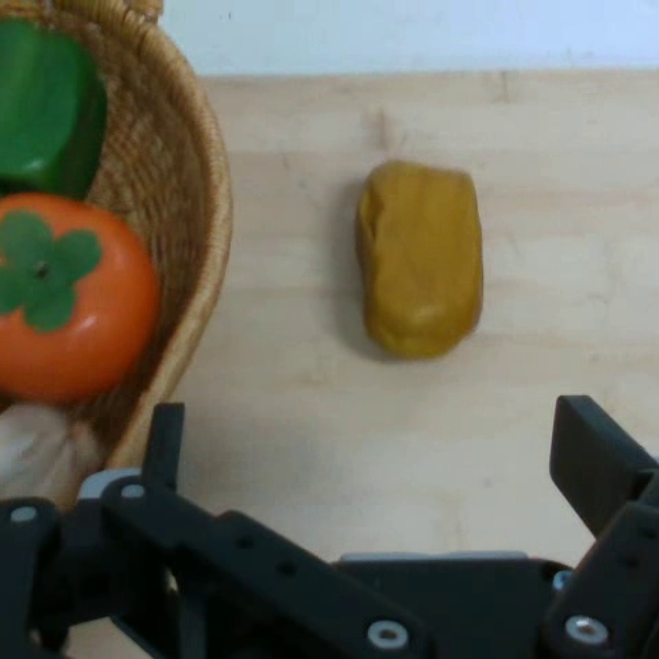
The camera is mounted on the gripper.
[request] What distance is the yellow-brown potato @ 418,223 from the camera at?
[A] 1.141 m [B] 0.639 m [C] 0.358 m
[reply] C
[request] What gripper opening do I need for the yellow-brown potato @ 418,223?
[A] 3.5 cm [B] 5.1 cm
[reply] B
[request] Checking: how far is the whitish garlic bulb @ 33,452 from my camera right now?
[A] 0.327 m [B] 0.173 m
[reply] A
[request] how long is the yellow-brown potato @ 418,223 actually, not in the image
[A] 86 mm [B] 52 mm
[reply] A
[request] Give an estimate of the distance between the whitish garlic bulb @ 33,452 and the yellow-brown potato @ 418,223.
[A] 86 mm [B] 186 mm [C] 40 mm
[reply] B
